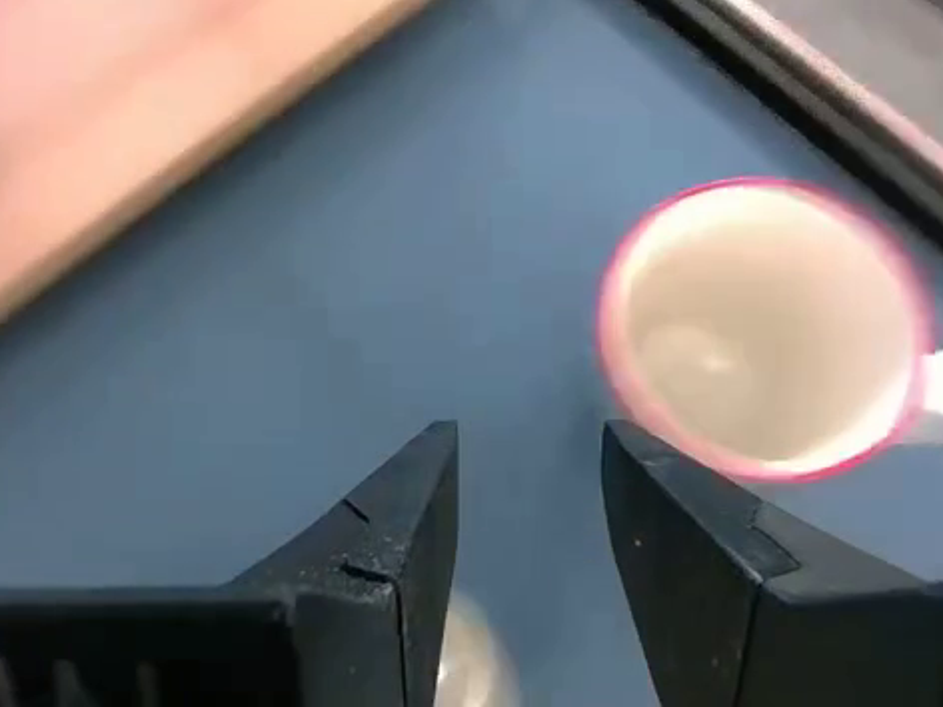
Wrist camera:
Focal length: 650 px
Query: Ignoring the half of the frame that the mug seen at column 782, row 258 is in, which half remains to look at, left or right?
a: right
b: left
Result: b
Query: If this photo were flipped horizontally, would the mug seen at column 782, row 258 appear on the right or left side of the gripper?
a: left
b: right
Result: a
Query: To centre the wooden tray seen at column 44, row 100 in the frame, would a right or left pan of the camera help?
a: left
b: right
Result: a
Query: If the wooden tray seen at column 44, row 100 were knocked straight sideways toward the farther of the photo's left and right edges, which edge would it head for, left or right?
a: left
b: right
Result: b
